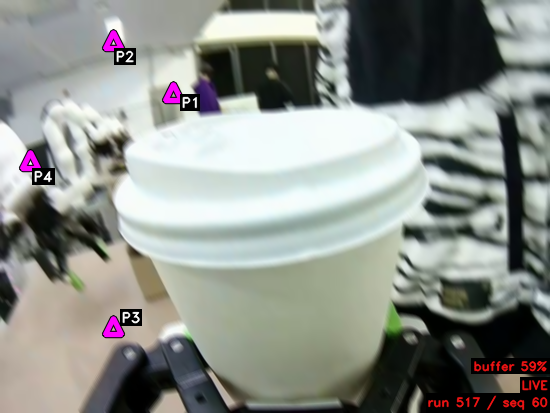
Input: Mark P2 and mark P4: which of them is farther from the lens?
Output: Of mark P2 and mark P4, the camera is farther from mark P2.
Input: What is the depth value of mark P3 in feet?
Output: In camera coordinates, mark P3 has a depth of 1.6 ft.
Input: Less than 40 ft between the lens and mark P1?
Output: yes
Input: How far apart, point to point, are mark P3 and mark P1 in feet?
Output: As the crow flies, mark P3 to mark P1 is 20.2 ft.
